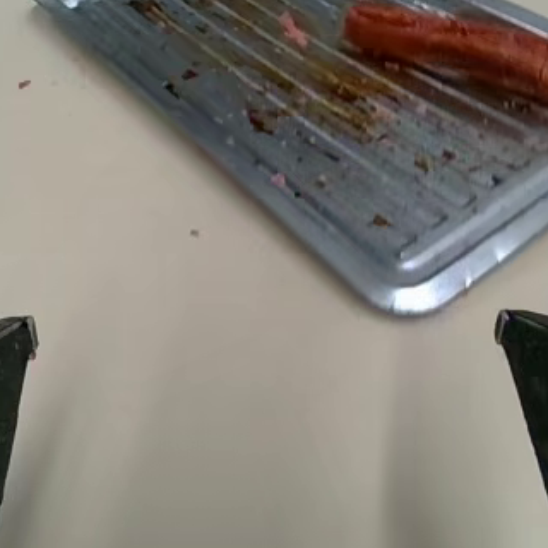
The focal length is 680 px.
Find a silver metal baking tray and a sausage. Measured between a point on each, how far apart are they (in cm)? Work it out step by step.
Silver metal baking tray: pixel (415, 177), depth ~ 22.0 cm
Sausage: pixel (511, 59), depth ~ 23.3 cm
Gap across the image ~ 5.7 cm
Depth gap = 23.3 - 22.0 = 1.3 cm
Distance = sqrt(gap across the image**2 + depth gap**2) = sqrt(5.7**2 + 1.3**2) = 5.8 cm
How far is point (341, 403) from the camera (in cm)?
17.0
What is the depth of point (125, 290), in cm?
19.6
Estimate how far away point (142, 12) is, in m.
0.295
